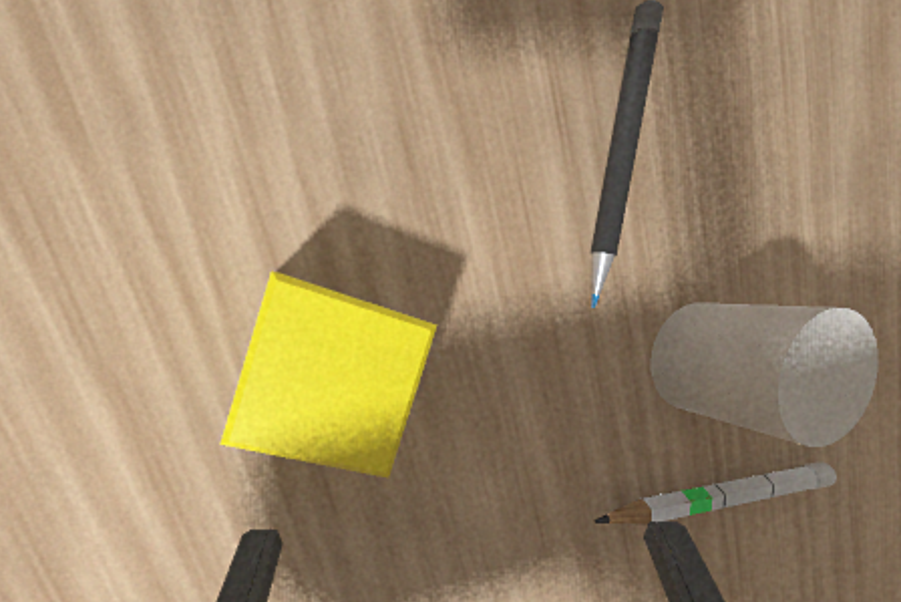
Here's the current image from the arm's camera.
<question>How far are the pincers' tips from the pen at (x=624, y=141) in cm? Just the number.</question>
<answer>12.3</answer>
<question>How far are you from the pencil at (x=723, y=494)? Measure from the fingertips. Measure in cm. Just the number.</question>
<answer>13.0</answer>
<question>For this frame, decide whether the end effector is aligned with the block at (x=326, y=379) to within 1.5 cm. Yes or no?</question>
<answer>No</answer>
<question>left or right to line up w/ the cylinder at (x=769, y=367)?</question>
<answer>right</answer>
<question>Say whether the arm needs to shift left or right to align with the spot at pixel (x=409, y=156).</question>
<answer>left</answer>
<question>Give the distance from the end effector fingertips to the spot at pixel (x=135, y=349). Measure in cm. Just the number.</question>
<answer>9.1</answer>
